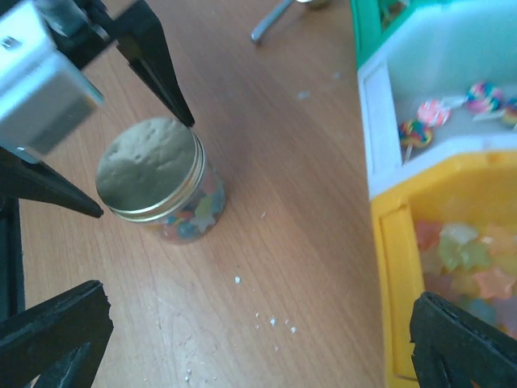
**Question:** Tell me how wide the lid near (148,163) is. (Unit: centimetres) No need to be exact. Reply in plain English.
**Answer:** The breadth of the lid near (148,163) is about 8cm.

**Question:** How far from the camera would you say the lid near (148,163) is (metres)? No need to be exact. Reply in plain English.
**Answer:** The lid near (148,163) has a depth from the camera of 0.23m.

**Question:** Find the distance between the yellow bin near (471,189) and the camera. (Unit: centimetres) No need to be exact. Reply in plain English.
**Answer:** Seen from the camera, the yellow bin near (471,189) lies at a depth of 17cm.

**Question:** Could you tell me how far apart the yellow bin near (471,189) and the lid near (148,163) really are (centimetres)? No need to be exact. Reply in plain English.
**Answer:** A straight line from the yellow bin near (471,189) to the lid near (148,163) would be 21cm long.

